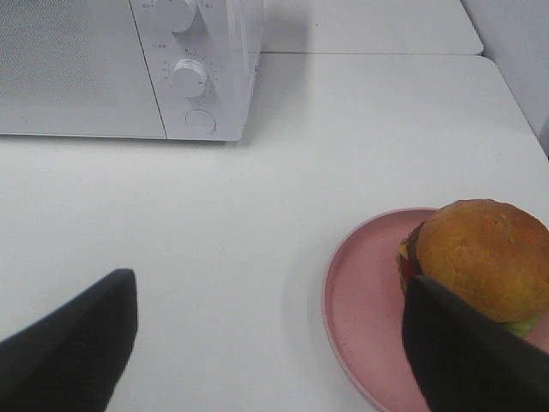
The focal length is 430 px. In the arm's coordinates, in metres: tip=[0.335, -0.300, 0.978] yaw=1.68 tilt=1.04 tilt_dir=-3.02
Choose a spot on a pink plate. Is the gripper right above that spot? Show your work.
Pink plate: pixel (364, 296)
Where the gripper would land: below the picture
Offset right in the picture ≈ 0.078 m
Offset up in the picture ≈ 0.109 m
Picture right, in the arm's axes = (cos(yaw), sin(yaw)) = (cos(1.68), sin(1.68)) = (-0.109, 0.994)
Picture up, in the arm's axes = (-sin(yaw), cos(yaw)) = (-0.994, -0.109)
Move = offset right × picture right + offset up × picture up = 0.078 × (-0.109, 0.994) + 0.109 × (-0.994, -0.109) = (-0.117, 0.066) m
New position = tip + move = (0.335, -0.300) + (-0.117, 0.066) = (0.218, -0.234) m
Distance to move = √((-0.117)² + 0.066²) = 0.134 m
Lined up (within 0.02 m)? 0.134 ≥ 0.02, so no
